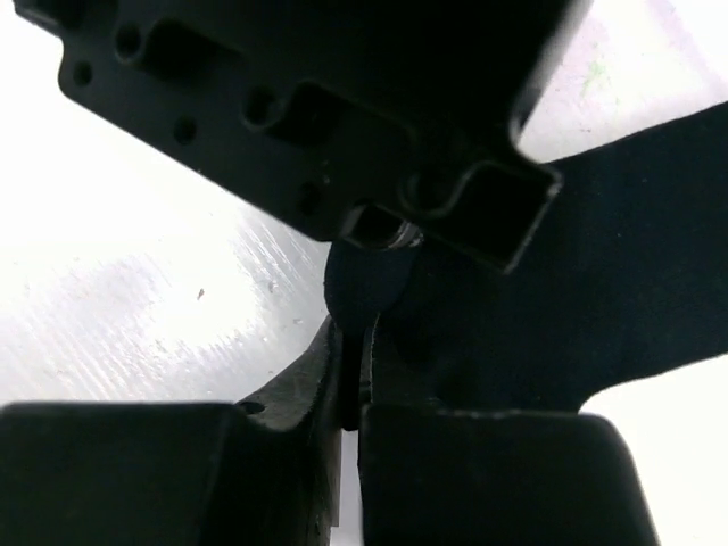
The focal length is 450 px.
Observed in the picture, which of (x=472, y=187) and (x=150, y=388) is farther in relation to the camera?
(x=150, y=388)

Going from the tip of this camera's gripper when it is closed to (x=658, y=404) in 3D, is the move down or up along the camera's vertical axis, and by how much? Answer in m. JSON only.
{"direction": "down", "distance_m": 0.031}

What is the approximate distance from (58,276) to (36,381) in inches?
1.38

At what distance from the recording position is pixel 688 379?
0.541 ft

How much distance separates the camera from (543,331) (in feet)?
0.512

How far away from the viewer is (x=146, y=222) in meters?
0.150

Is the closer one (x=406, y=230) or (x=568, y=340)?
(x=406, y=230)

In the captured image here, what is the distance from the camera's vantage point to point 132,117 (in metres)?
0.061

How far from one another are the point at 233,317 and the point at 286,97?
0.115 metres

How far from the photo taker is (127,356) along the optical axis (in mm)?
148

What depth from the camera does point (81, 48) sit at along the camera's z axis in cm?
6.1

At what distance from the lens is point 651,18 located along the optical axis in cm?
16.6

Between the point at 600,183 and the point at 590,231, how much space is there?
0.018 m

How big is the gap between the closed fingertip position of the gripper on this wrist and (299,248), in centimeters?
3.3

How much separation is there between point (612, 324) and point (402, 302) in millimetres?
76

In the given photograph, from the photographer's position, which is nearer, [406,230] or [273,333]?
[406,230]

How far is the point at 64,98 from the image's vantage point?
14.8 cm

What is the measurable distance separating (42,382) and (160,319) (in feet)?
0.142

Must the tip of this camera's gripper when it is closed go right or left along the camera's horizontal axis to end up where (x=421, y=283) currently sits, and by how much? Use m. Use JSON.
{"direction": "right", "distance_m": 0.022}

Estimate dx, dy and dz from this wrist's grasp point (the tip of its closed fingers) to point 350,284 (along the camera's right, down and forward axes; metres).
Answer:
(-0.002, -0.014, 0.000)

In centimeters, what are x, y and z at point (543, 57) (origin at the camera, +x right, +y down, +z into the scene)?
(1.6, -2.0, 4.1)

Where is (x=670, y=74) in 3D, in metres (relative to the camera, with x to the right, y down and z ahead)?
(0.111, -0.074, 0.166)

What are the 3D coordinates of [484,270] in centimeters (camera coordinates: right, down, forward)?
(3.8, 0.0, 15.5)

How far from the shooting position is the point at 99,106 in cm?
6.2

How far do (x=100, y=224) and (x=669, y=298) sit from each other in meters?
0.200
